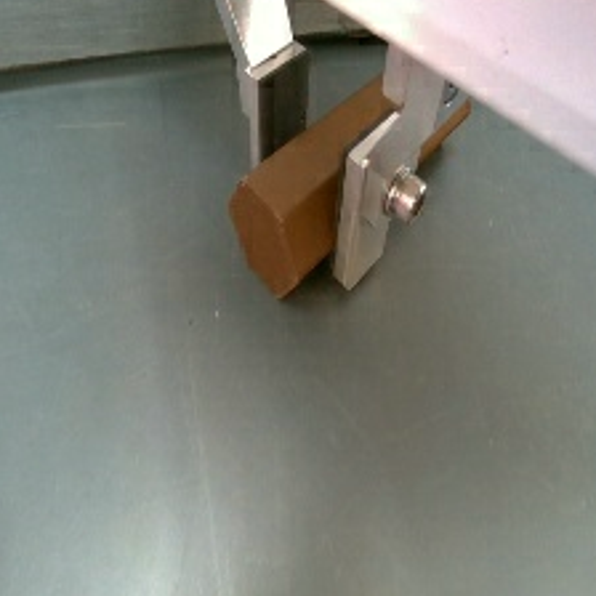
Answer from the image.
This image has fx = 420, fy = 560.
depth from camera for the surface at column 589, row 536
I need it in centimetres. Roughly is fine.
11
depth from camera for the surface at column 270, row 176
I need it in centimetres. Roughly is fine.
13
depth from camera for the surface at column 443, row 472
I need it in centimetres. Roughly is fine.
12
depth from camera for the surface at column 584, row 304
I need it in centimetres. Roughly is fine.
15
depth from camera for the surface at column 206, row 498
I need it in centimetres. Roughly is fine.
11
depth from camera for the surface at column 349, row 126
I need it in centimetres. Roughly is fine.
14
